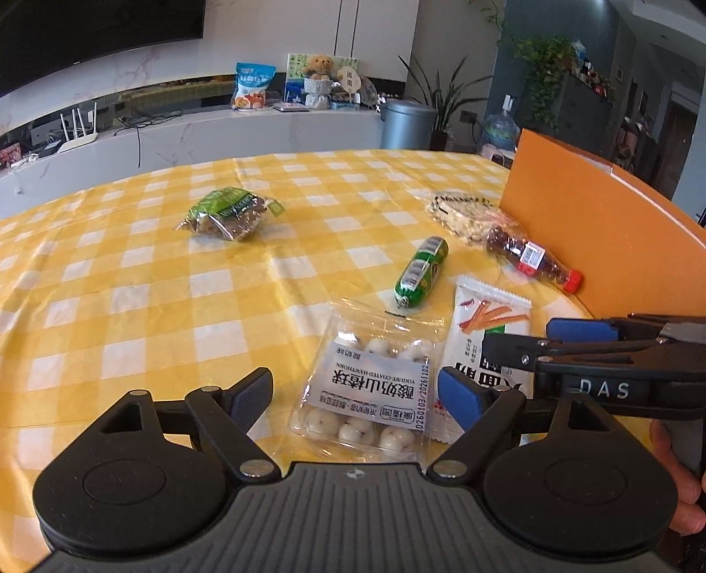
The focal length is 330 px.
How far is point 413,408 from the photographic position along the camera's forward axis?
14.1 centimetres

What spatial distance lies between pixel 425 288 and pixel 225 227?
6.15 inches

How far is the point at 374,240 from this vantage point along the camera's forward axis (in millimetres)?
291

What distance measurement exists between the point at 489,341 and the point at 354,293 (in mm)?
101

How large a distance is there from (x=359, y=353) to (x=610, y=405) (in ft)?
0.392

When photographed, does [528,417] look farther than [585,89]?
No

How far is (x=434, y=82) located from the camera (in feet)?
5.682

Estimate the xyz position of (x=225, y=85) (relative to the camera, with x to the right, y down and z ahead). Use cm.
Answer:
(-63.5, -103.6, 129.4)

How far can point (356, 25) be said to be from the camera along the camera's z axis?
1336 millimetres

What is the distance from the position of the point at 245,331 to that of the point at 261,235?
0.373 feet

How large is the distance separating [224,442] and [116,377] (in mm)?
133

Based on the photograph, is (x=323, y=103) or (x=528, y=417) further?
(x=323, y=103)

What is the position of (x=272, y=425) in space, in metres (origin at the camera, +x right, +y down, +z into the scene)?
(-0.040, 0.063, 0.147)

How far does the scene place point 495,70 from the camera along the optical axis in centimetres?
182.6

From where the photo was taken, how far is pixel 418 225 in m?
0.325

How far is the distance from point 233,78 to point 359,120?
2.241 feet

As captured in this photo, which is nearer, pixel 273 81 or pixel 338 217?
pixel 338 217

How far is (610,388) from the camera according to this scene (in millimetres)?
90

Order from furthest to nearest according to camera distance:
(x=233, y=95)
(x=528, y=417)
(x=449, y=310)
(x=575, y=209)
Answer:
(x=233, y=95) → (x=575, y=209) → (x=449, y=310) → (x=528, y=417)

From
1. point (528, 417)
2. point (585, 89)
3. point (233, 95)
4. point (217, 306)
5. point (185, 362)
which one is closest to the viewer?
point (528, 417)

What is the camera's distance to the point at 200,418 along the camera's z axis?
7.8 centimetres

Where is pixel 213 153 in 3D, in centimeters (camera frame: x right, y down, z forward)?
(-62.1, -62.6, 126.6)

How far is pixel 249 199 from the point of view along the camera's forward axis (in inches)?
10.48
